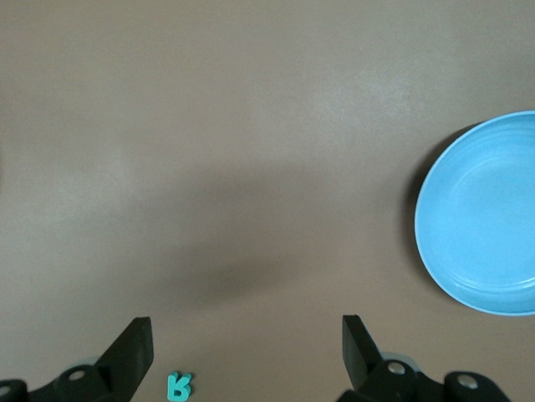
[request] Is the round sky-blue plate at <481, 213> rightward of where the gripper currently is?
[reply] yes
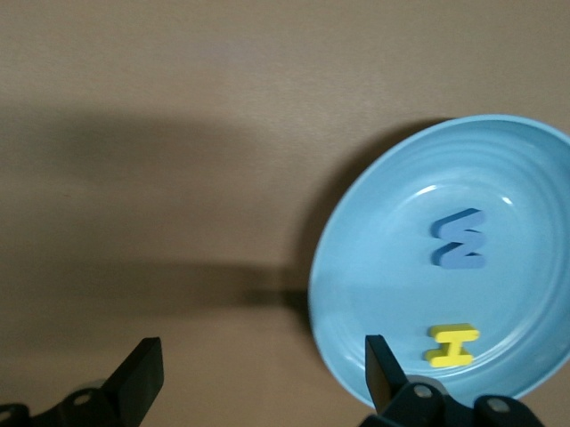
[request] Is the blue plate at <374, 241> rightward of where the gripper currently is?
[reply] yes
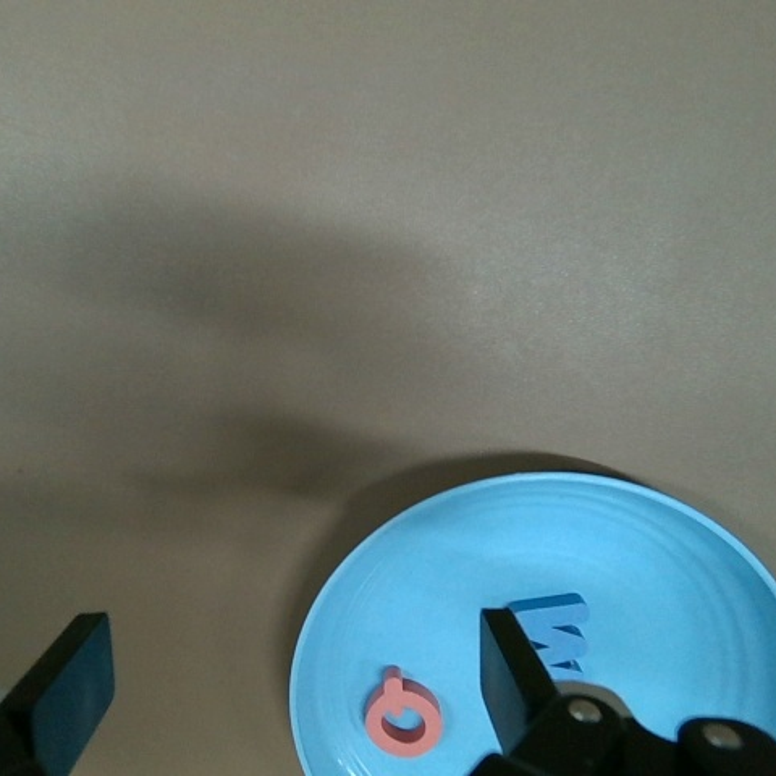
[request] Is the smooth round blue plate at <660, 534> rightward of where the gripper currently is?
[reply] yes
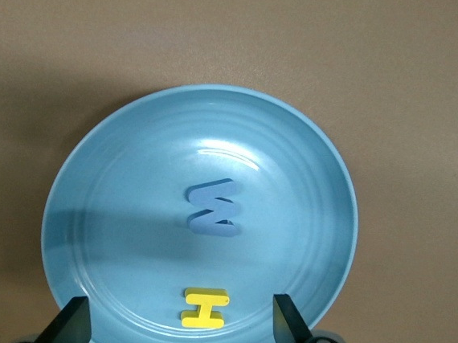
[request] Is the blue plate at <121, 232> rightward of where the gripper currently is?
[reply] no
